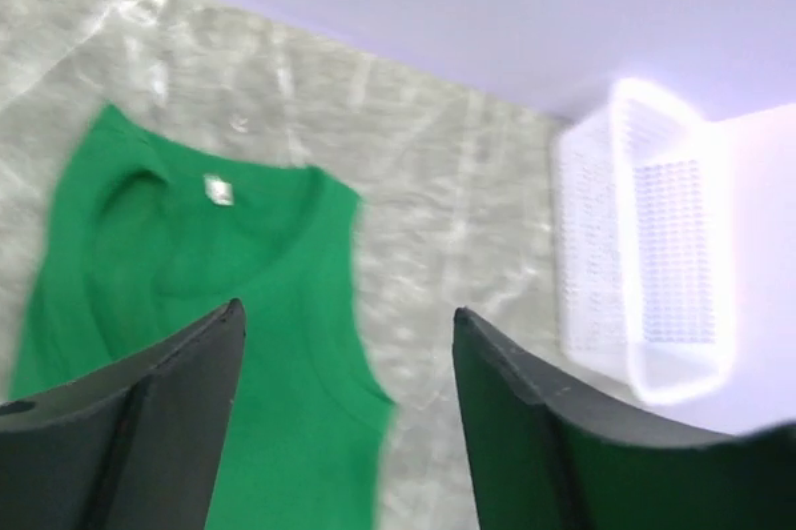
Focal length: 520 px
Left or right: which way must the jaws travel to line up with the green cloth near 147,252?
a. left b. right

a.

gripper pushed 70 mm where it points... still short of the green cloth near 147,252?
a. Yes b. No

a.

